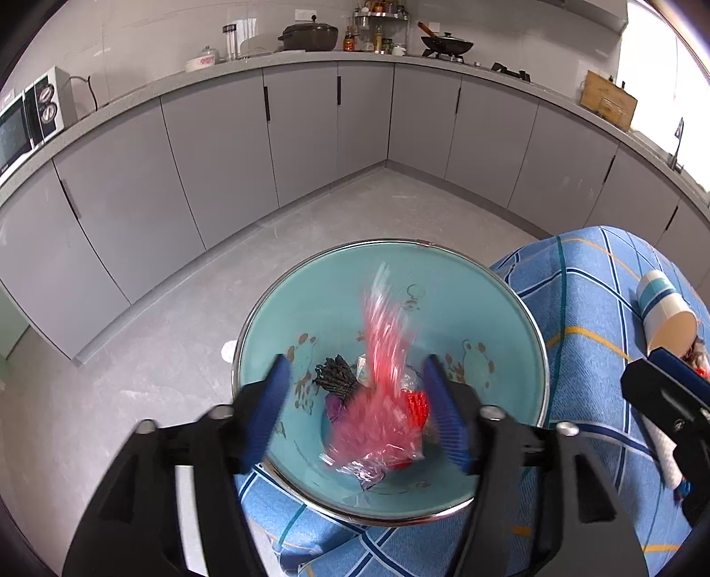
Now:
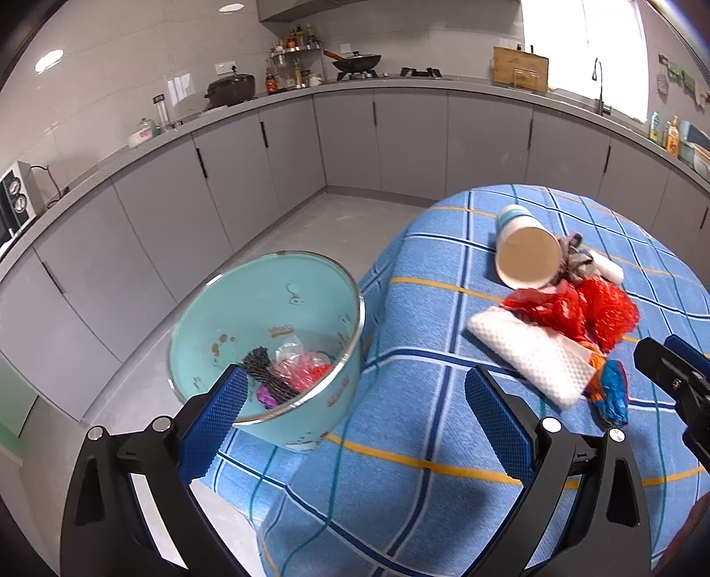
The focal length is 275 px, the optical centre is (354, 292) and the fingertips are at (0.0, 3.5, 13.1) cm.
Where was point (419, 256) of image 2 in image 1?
[590, 303]
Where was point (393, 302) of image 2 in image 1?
[578, 360]
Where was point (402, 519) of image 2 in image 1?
out of view
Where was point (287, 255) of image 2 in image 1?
[430, 249]
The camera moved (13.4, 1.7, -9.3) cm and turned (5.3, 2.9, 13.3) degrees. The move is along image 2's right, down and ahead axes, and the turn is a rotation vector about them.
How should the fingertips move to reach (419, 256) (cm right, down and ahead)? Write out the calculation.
In image 1: (590, 303)
Lens distortion: too large to triangulate
Depth by eye ≈ 28.3 cm
Right of the camera = (x − centre x) × depth ÷ focal length = (419 − 354) × 28.3 ÷ 275 = 6.7 cm
Down from the camera = (y − centre y) × depth ÷ focal length = (256 − 292) × 28.3 ÷ 275 = -3.7 cm
Offset = (right, down, depth) − fingertips = (6.7, -3.7, 28.3) − (0.0, 3.5, 13.1) = (6.7, -7.2, 15.2) cm
If I closed now, would that point be between the fingertips? no
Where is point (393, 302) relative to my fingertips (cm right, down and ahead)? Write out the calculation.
In image 1: (578, 360)
Lens distortion: too large to triangulate
Depth by eye ≈ 24.8 cm
Right of the camera = (x − centre x) × depth ÷ focal length = (393 − 354) × 24.8 ÷ 275 = 3.5 cm
Down from the camera = (y − centre y) × depth ÷ focal length = (302 − 292) × 24.8 ÷ 275 = 0.9 cm
Offset = (right, down, depth) − fingertips = (3.5, 0.9, 24.8) − (0.0, 3.5, 13.1) = (3.5, -2.6, 11.7) cm
If I closed now, would that point be between the fingertips? no
